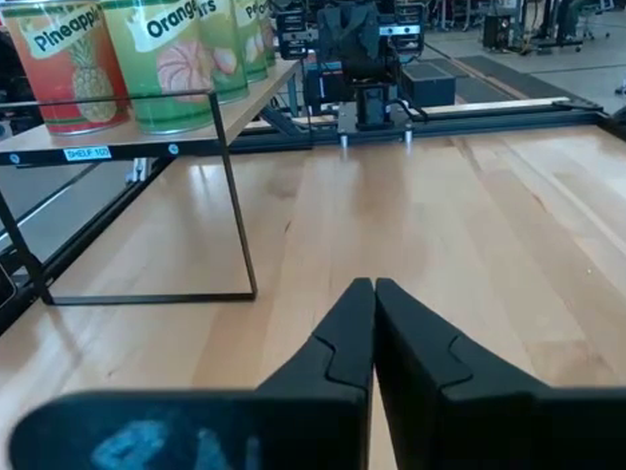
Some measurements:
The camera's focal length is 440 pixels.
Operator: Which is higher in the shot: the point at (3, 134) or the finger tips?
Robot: The point at (3, 134)
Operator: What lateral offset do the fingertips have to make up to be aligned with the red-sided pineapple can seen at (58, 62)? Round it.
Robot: Left: 9in
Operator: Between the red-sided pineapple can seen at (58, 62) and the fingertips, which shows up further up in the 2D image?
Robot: The red-sided pineapple can seen at (58, 62)
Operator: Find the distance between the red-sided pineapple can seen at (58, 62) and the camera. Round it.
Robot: 13in
